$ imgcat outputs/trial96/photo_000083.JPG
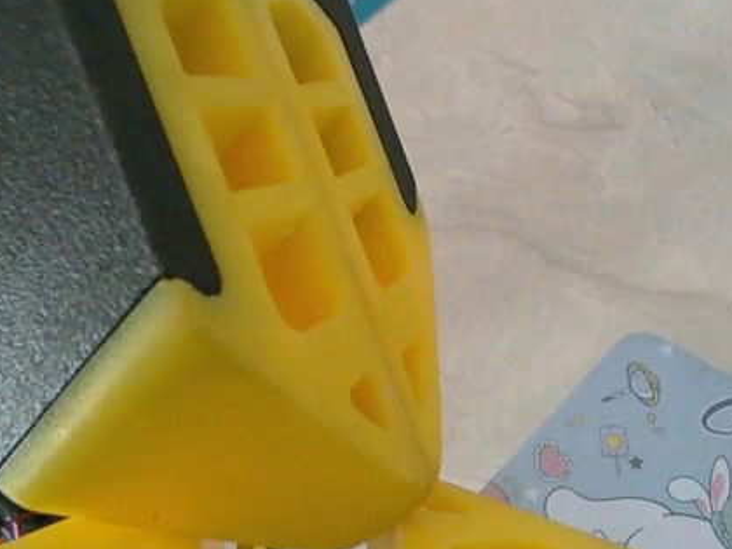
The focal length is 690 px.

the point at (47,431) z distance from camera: 0.058 m
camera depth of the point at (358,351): 0.068 m
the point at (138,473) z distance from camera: 0.060 m
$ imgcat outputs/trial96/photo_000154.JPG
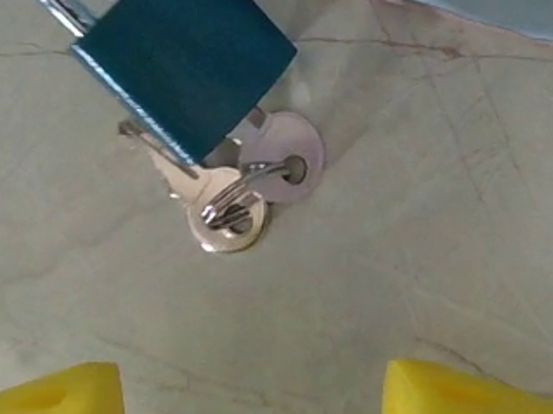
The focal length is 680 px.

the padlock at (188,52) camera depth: 0.091 m
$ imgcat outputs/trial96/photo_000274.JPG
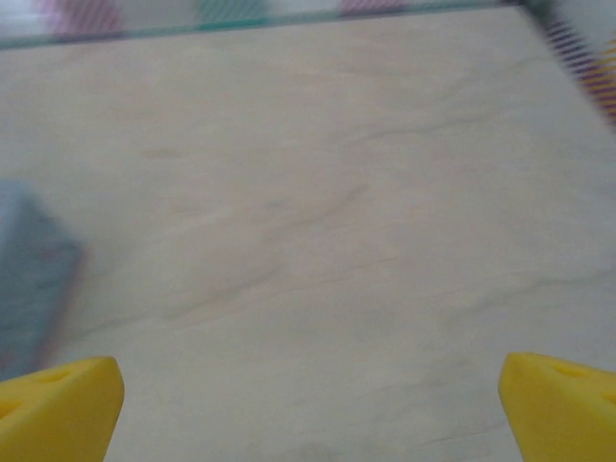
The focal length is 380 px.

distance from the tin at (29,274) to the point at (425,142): 0.322 m
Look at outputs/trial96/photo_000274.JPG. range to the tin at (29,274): 0.247 m
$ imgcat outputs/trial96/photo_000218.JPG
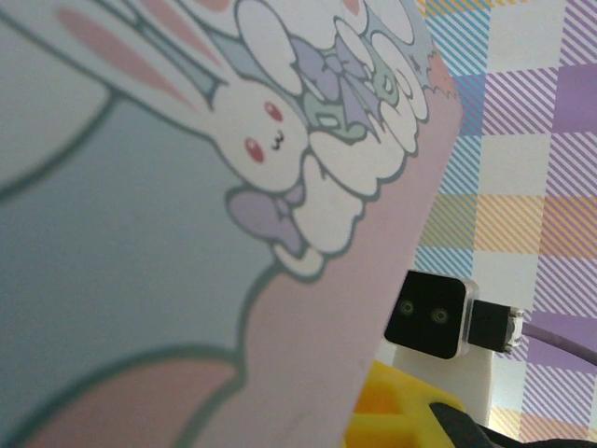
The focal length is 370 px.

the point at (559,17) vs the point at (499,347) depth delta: 0.309 m
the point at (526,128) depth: 0.520 m
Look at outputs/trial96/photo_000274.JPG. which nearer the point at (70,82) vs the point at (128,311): The point at (128,311)
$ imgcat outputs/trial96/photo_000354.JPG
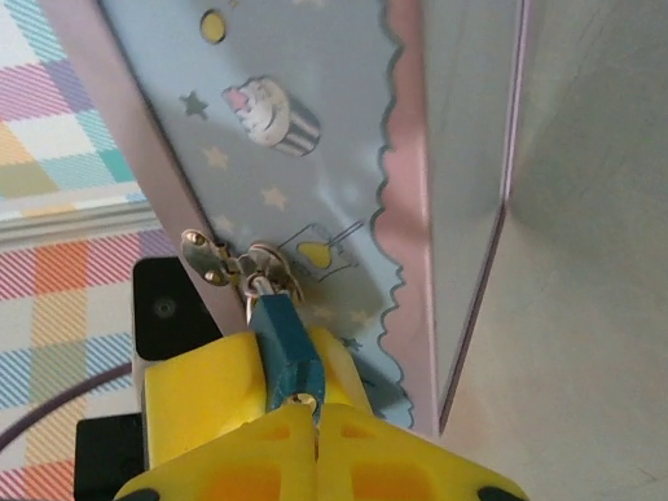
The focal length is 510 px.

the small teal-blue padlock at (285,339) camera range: 0.105 m
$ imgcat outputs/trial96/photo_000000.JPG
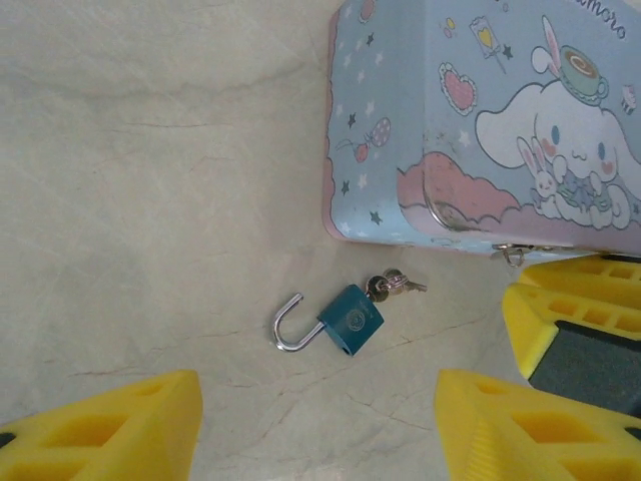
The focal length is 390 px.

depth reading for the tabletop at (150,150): 0.159 m
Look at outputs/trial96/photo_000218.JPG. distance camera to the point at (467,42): 0.531 m
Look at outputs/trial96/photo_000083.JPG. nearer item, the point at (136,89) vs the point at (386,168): The point at (136,89)
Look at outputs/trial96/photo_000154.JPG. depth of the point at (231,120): 0.095 m
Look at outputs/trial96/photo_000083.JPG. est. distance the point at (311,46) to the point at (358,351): 0.037 m
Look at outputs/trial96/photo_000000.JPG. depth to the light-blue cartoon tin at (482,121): 0.143 m
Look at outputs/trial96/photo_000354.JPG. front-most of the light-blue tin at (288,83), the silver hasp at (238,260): The light-blue tin
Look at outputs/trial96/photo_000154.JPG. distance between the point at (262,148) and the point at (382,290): 0.029 m
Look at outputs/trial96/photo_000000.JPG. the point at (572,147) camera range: 0.167 m
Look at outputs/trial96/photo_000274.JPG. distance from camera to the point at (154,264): 0.276 m
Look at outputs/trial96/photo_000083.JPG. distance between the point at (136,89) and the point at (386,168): 0.040 m
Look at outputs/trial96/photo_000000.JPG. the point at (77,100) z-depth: 0.149 m
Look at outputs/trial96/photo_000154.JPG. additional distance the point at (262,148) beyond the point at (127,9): 0.023 m
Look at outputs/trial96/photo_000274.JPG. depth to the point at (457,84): 0.379 m
